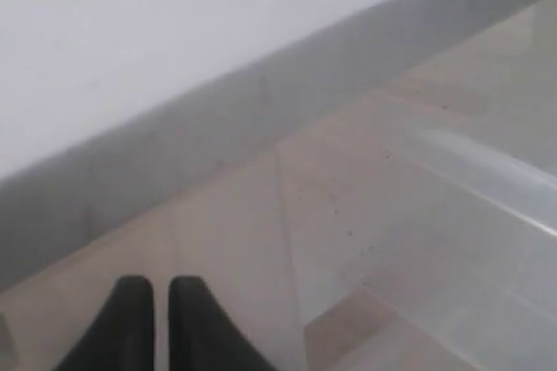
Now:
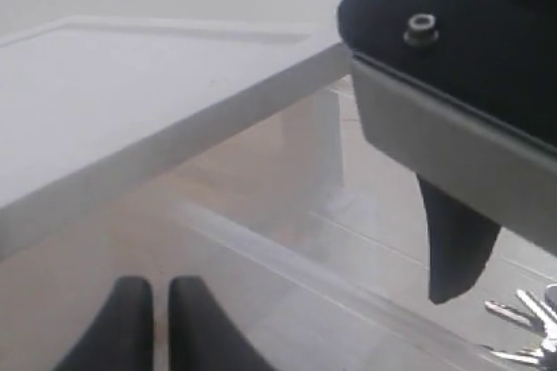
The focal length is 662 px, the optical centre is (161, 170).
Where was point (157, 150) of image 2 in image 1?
[391, 13]
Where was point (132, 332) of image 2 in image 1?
on the gripper
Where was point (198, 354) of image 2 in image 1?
on the gripper
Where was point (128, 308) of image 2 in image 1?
on the gripper
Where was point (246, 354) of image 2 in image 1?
on the gripper
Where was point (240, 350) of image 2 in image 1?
on the gripper
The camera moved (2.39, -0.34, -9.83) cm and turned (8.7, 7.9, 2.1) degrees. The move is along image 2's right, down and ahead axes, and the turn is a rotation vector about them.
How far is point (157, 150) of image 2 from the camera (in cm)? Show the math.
Same point in image 1: (391, 13)
Lens distortion: small
Corrected for the turn = (391, 13) rotated by (-8.7, -7.9, -2.1) degrees = (285, 114)
Disparity in x = 285 − 157 = 128 px
Pixels from centre = 285 − 161 = 124 px
Depth = (focal length × move right − pixels from centre × move ahead) ÷ disparity = (662 × 2.39 − 124 × (-9.83)) ÷ 128 = (1582.18 − (-1218.92)) ÷ 128 = 2801.1 ÷ 128 = 21.9 cm
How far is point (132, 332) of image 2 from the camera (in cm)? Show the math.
Same point in image 1: it moves with the camera, so can't triangulate
Depth ≈ 9.5 cm
